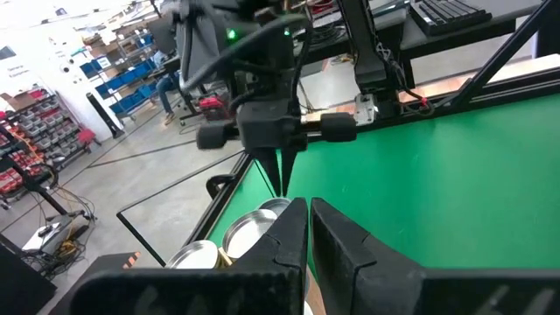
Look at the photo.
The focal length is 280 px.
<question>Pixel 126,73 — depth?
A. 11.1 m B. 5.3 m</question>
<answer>B. 5.3 m</answer>
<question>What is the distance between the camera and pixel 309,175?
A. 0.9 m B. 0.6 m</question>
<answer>B. 0.6 m</answer>
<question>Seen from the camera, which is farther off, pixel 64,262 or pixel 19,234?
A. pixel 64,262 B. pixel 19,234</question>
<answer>B. pixel 19,234</answer>
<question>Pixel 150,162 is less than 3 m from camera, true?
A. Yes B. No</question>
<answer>B. No</answer>
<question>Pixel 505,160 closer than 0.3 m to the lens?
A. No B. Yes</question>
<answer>A. No</answer>
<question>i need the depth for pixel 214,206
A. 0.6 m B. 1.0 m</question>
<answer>A. 0.6 m</answer>
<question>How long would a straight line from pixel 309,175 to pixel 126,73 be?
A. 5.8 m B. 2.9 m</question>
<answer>A. 5.8 m</answer>
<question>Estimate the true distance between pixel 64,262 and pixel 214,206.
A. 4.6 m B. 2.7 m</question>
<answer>B. 2.7 m</answer>
